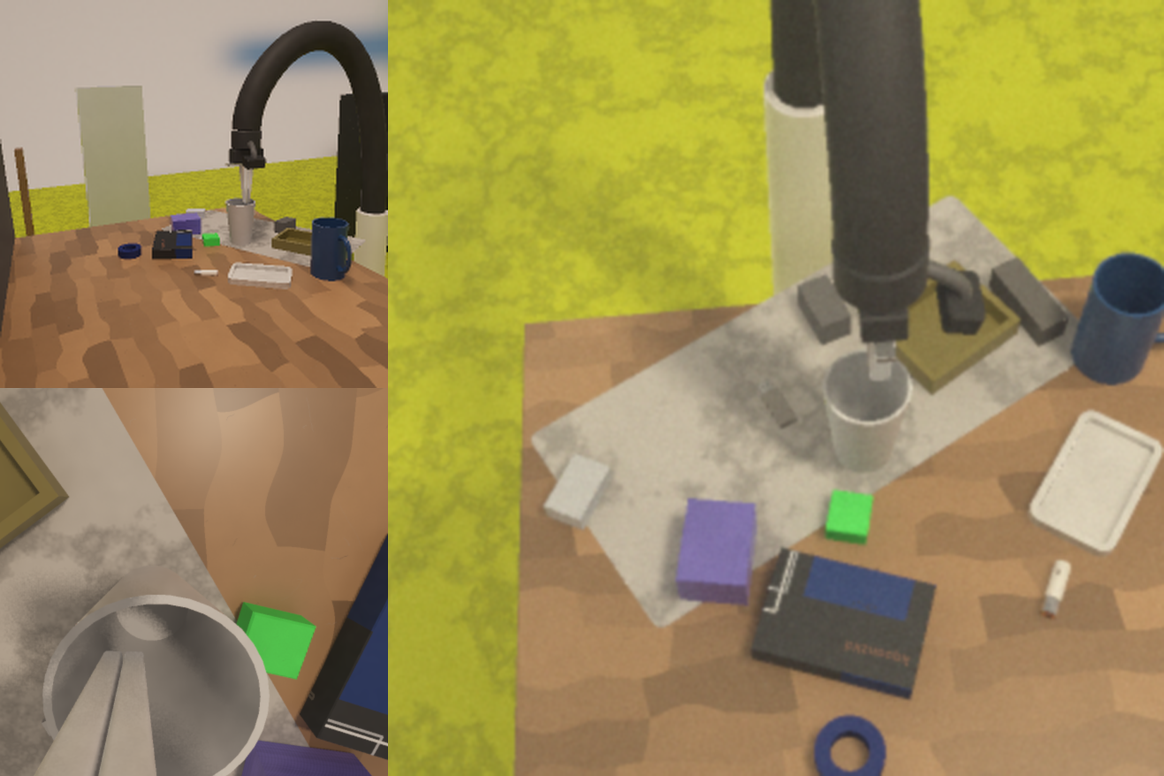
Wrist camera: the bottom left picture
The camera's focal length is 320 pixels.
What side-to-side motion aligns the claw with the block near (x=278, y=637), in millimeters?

85 mm right

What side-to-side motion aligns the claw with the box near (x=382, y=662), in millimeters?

149 mm right

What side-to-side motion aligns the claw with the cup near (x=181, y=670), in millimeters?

25 mm right

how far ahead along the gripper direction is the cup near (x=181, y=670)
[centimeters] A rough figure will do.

6 cm

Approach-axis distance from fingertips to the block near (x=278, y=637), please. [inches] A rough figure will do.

3 in

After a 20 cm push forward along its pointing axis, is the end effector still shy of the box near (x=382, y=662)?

no

